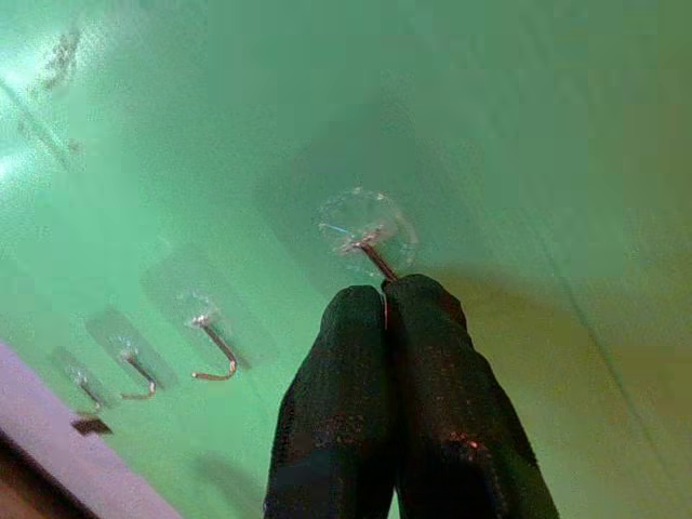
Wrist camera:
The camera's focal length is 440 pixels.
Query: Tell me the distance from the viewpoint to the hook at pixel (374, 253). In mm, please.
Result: 112 millimeters
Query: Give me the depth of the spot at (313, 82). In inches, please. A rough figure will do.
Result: 4 inches
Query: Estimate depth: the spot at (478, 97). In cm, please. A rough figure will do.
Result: 8 centimeters
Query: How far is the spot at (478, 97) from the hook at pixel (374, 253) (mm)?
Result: 46 millimeters
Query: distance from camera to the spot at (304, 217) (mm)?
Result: 117 millimeters
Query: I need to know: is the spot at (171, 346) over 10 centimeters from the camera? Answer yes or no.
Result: yes
